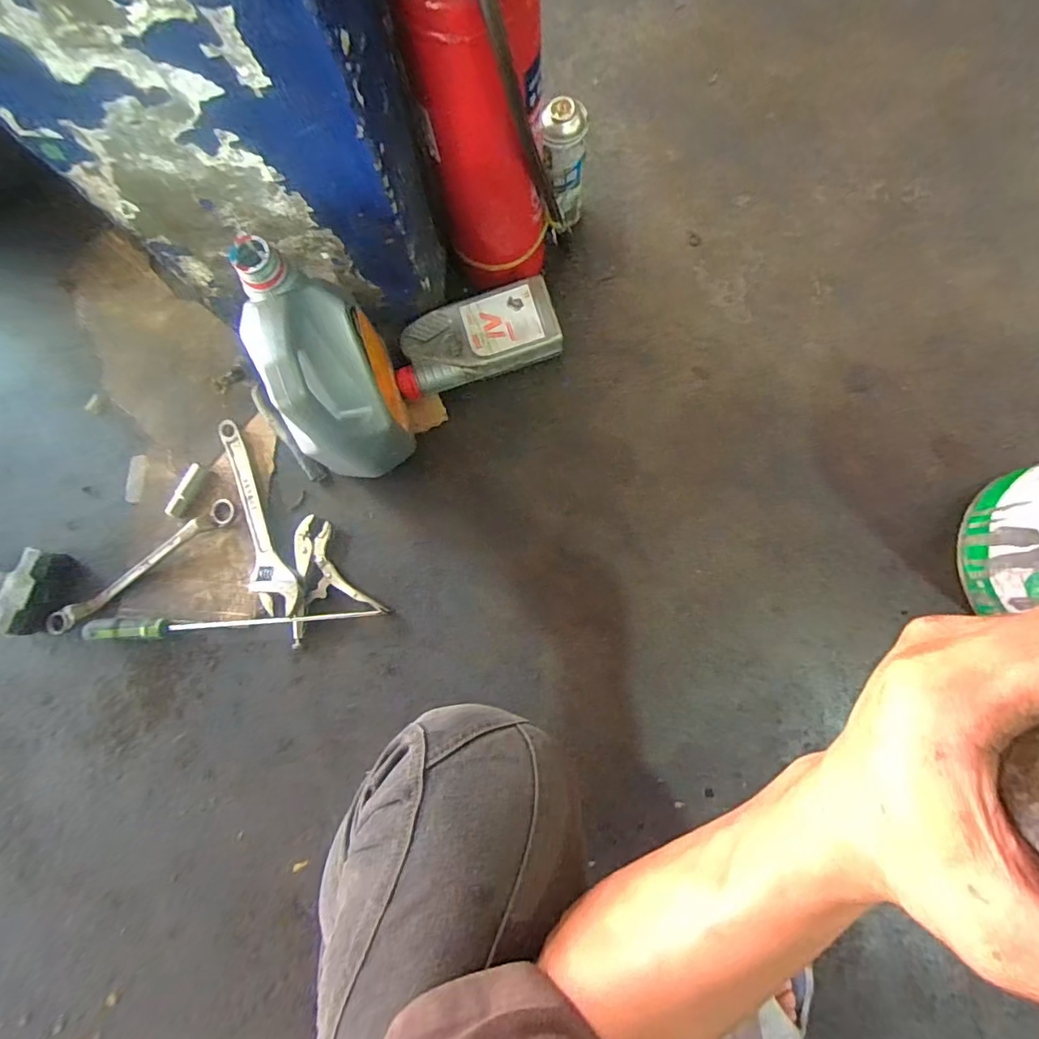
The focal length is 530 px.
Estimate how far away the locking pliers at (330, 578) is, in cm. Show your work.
Edges: (299, 523), (299, 645)
Real span parallel to the image plane: about 16.5 cm
Span in pixels = 645 - 523 = 122 px
Depth = focal length * real span / span in pixels = 530 * 16.5 / 122 = 71.7 cm
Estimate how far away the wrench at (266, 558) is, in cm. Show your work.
Edges: (219, 424), (291, 615)
Real span parallel to the image plane: about 28.0 cm
Span in pixels = sqrt((291 - 219)^2 + (615 - 424)^2) = 204 px
Depth = focal length * real span / span in pixels = 530 * 28.0 / 204 = 72.7 cm
